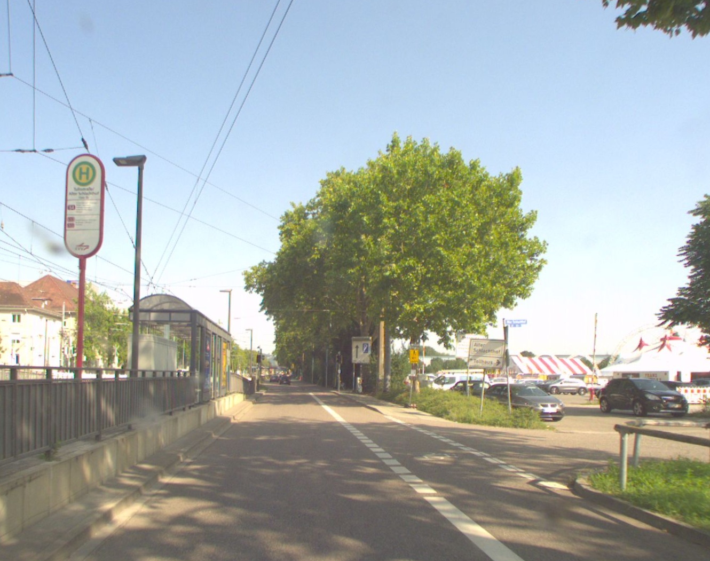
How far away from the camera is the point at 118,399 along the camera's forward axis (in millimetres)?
6983

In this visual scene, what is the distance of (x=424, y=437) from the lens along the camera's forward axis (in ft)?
38.0

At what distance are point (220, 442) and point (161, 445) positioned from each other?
68.9 inches

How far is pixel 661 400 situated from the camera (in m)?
22.6

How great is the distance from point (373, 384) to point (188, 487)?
114 ft

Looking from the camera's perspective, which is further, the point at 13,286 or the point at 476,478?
the point at 13,286

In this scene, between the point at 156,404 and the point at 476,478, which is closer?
the point at 476,478

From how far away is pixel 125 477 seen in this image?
6.02 m

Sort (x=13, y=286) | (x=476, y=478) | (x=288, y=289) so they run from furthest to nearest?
(x=13, y=286) > (x=288, y=289) > (x=476, y=478)

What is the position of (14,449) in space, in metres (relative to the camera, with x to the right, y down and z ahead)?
(-3.09, 1.47, 4.15)

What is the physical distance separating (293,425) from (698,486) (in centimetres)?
991

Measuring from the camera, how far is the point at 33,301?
73.8m

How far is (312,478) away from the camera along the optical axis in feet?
22.5

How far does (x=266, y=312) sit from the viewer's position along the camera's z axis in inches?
1636

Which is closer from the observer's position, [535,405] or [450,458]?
[450,458]

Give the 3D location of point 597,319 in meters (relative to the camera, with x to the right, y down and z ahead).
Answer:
(14.71, 2.64, 34.62)

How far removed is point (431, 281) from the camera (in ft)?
93.2

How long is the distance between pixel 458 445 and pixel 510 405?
8.33 m

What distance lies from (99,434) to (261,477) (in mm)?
2261

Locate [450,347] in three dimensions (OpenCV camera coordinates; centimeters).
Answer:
(408, 300, 2369)

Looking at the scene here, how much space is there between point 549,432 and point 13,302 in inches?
3081

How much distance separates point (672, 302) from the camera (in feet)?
79.4

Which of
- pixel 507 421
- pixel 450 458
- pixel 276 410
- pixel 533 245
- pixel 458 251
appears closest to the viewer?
pixel 450 458
